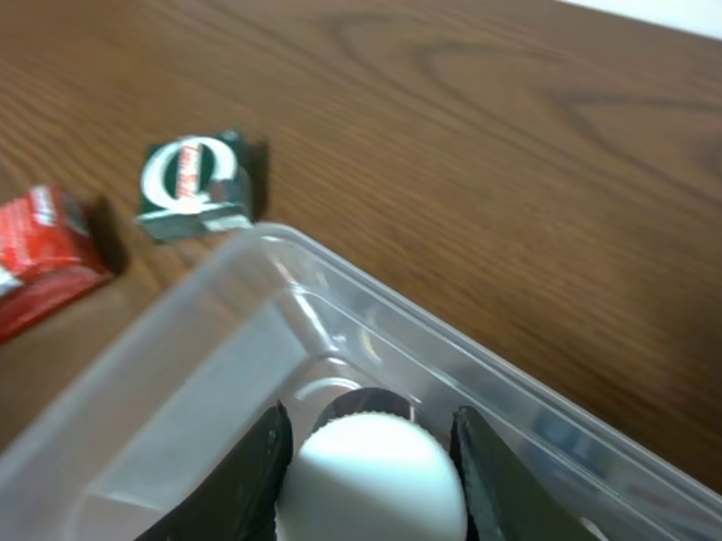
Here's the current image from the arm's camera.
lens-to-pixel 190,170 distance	11.4 in
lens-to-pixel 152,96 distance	14.9 in
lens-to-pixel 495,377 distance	5.2 in
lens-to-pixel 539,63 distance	13.0 in
